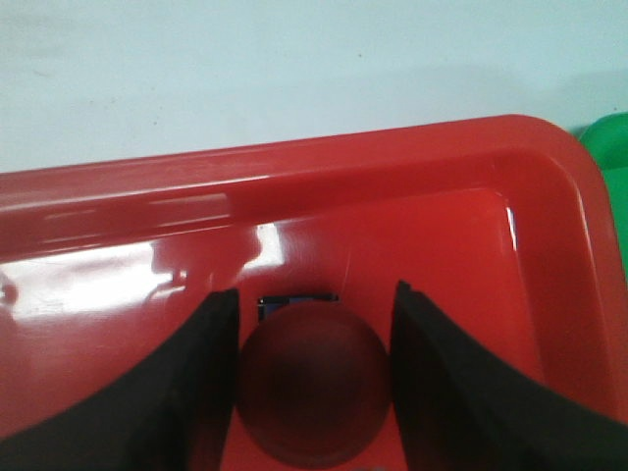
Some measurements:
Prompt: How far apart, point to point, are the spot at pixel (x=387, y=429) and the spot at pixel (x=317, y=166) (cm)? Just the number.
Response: 11.0

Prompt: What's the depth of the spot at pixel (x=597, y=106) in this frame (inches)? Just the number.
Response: 9.0

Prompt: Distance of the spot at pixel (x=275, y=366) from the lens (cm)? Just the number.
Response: 11.2

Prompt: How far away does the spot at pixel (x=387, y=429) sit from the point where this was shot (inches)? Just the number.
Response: 7.7

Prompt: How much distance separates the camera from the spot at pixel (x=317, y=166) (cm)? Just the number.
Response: 17.2

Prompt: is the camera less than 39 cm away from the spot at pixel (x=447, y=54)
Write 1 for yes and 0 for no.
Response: 1

